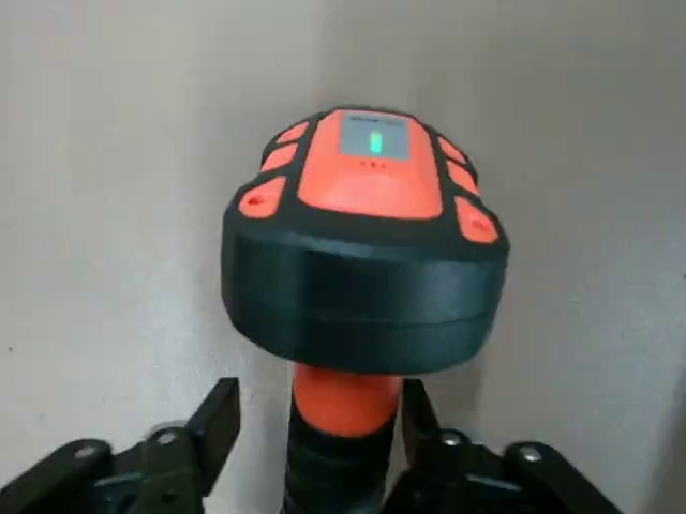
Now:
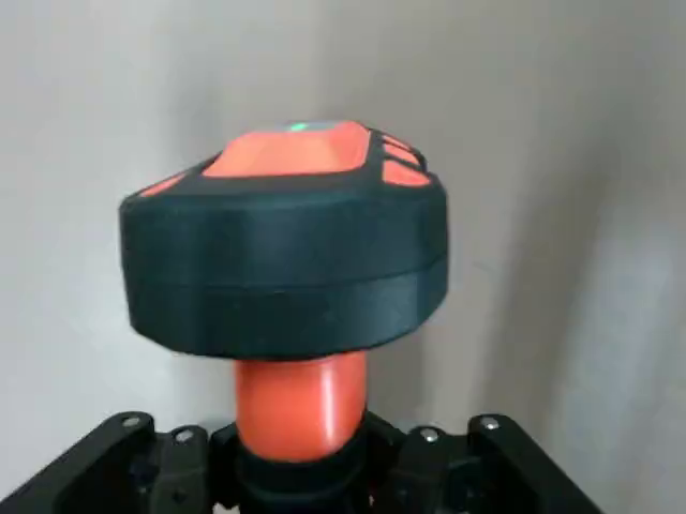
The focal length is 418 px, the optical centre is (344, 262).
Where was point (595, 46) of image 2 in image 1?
out of view
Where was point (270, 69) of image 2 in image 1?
out of view
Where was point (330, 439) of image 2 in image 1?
moved
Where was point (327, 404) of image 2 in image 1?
moved
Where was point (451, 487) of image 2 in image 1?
on the gripper
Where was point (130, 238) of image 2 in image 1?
on the gripper
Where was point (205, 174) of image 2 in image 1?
on the gripper
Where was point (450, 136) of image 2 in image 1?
[629, 74]
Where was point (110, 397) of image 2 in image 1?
[159, 404]
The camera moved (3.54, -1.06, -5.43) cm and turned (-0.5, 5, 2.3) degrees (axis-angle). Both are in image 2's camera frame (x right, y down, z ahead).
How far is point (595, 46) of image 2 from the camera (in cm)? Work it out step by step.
Match in image 1: out of view, so can't triangulate
Depth by eye ≈ 21.5 cm
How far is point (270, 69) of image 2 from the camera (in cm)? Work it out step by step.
Match in image 1: out of view, so can't triangulate
Depth by eye ≈ 20.9 cm
